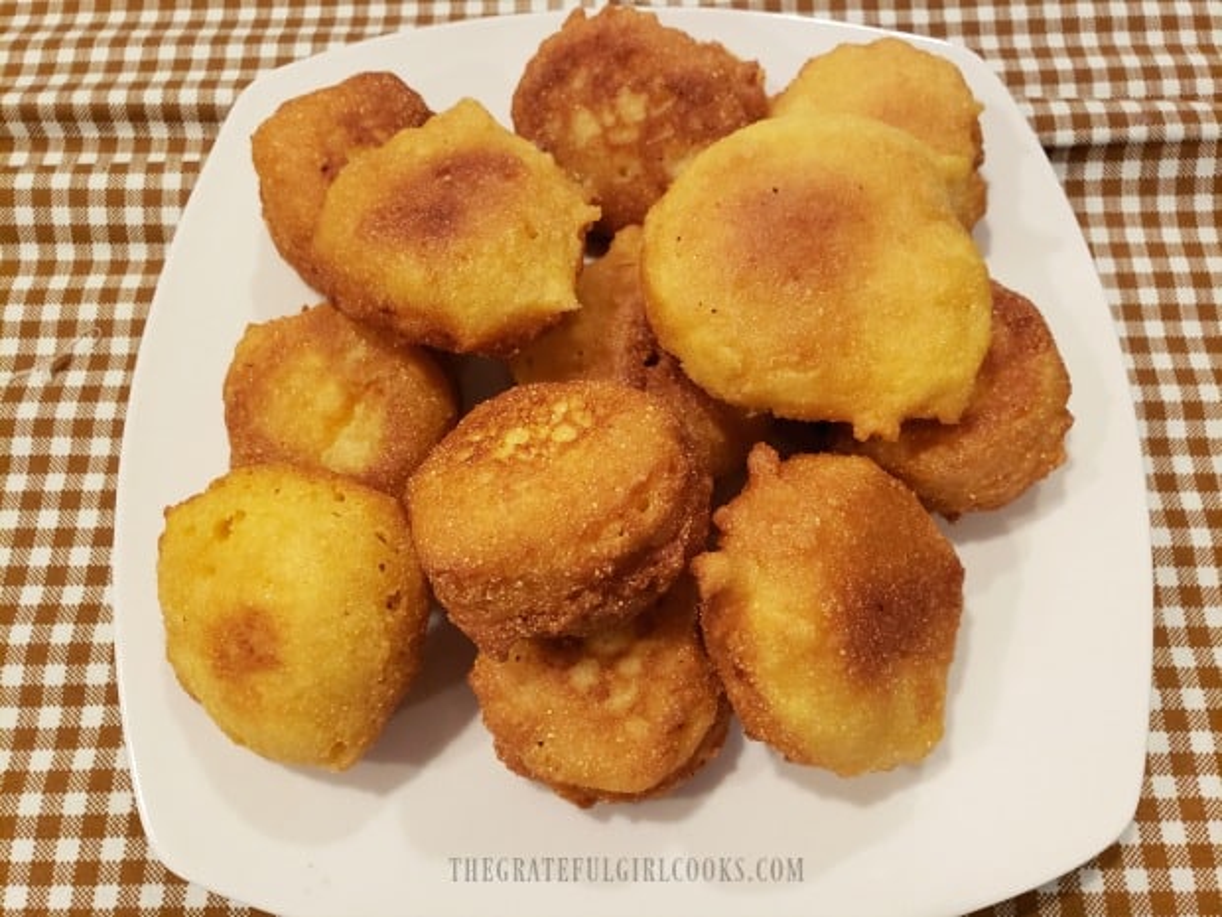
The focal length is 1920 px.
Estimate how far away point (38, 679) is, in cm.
49.4
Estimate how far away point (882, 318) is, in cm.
41.9
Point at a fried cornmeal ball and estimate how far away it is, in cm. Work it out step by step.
Location: (818, 277)
Edge pixels: (661, 202), (980, 355)
Apparent size = sqrt((980 - 661)^2 + (355 - 202)^2) = 354 px
Real size: about 7.8 cm
Distance from the camera = focal length * real size / apparent size = 1920 * 7.8 / 354 = 42.3 cm
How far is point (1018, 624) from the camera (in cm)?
44.6
